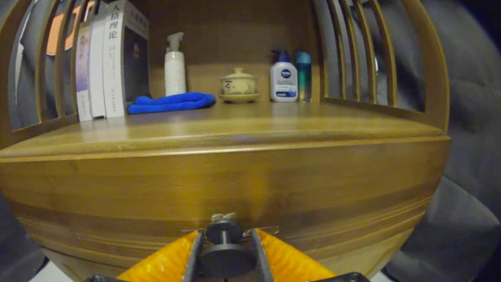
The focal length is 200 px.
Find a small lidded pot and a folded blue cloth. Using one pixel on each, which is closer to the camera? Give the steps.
Small lidded pot: pixel (239, 84), depth ≈ 36.6 cm
Folded blue cloth: pixel (172, 103), depth ≈ 31.2 cm
Depths: 31.2 < 36.6
Answer: folded blue cloth
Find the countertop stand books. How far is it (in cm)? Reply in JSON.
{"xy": [114, 68], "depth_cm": 26.9}
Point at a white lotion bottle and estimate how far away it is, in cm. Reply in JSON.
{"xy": [284, 78], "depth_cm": 39.8}
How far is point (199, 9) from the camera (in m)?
0.362
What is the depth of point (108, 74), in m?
0.271
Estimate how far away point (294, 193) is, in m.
0.137
